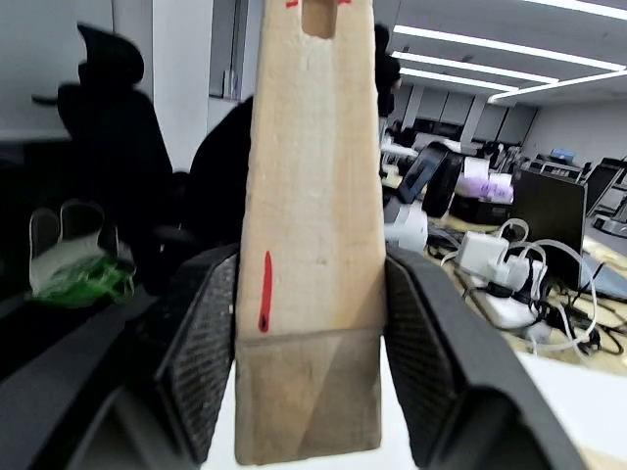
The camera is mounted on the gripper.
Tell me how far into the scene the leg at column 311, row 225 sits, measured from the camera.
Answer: Approximately 8.0 cm
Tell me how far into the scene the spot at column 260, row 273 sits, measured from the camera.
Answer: Approximately 7.6 cm
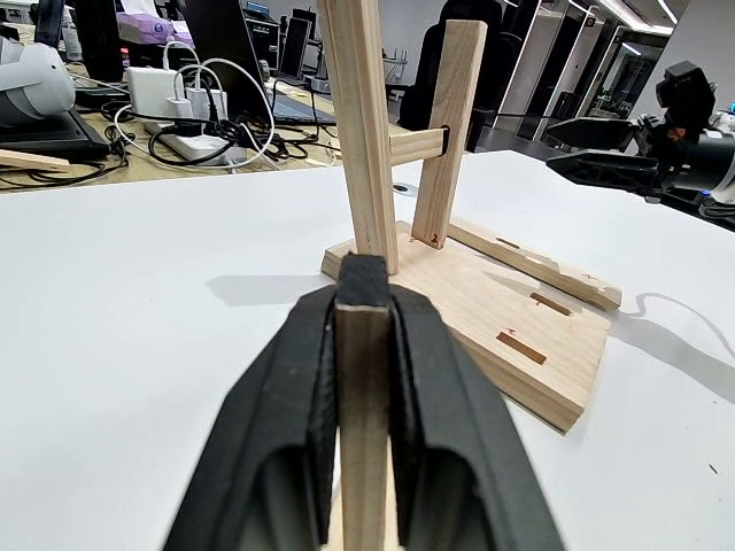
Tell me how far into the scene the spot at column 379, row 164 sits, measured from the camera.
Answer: Approximately 24.5 cm
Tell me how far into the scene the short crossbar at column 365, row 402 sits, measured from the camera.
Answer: Approximately 8.2 cm
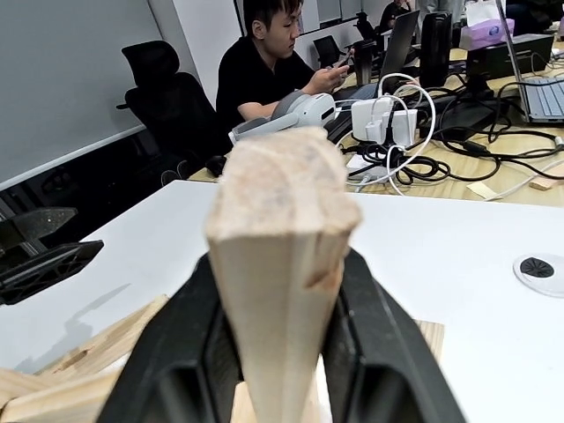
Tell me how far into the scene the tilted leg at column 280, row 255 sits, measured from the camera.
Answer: Approximately 5.4 cm
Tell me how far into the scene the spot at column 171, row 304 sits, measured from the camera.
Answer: Approximately 6.2 cm
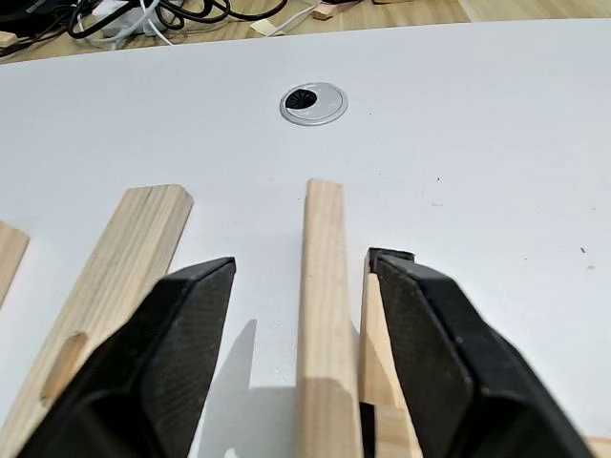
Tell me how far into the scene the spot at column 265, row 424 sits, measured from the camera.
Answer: Approximately 12.4 cm
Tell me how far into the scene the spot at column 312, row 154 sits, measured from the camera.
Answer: Approximately 21.3 cm
